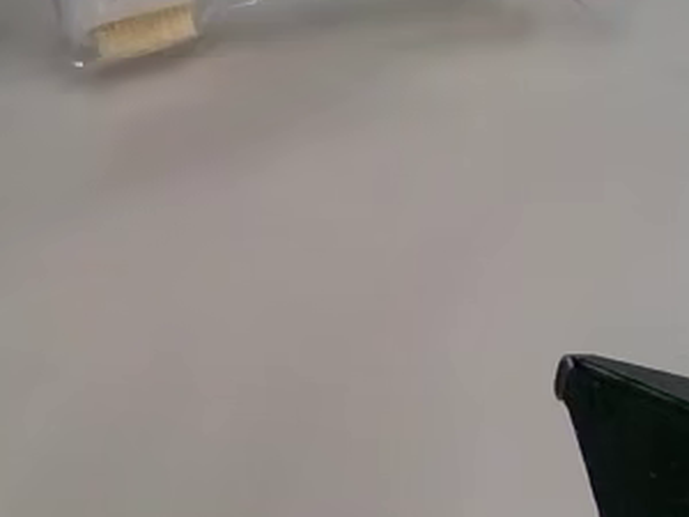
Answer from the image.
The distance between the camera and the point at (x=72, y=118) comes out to 47.6 centimetres.
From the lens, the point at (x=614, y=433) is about 9.6 centimetres away.
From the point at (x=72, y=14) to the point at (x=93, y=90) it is 5.6 centimetres.
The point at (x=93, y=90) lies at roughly 49.6 centimetres from the camera.
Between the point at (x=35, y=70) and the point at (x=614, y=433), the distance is 48.1 centimetres.
